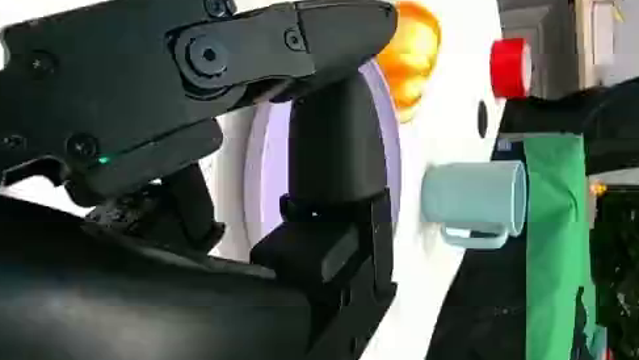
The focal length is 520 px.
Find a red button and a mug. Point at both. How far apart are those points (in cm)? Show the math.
Red button: at (509, 68), depth ≈ 78.7 cm
Mug: at (475, 200), depth ≈ 52.3 cm
Gap in the image plane ≈ 23.6 cm
Depth gap = 78.7 − 52.3 = 26.4 cm
Distance = √(gap in the image plane² + depth gap²) = √(23.6² + 26.4²) = 35.4 cm
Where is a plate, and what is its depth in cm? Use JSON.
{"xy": [277, 146], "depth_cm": 30.8}
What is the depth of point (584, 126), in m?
1.39
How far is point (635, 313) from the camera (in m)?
4.07
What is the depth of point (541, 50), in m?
2.09
